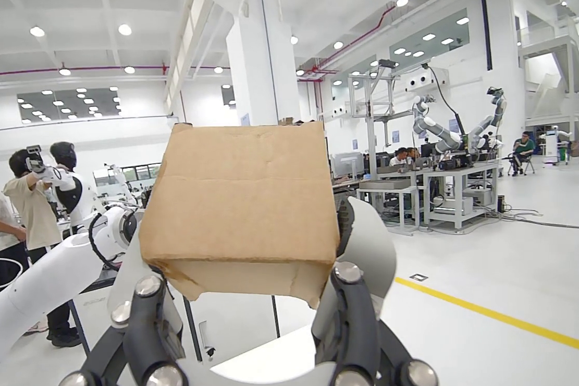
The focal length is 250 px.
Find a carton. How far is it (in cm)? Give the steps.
Position in the image: (240, 214)
Opposite edges: (144, 214), (335, 214)
Size in pixels = 335 - 144 = 191 px
True size ≈ 7.9 cm
Distance = focal length × true size / size in pixels = 250 × 7.9 / 191 = 10.3 cm
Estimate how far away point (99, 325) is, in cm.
87.0
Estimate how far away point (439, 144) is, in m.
3.201
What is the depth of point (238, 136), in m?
0.126
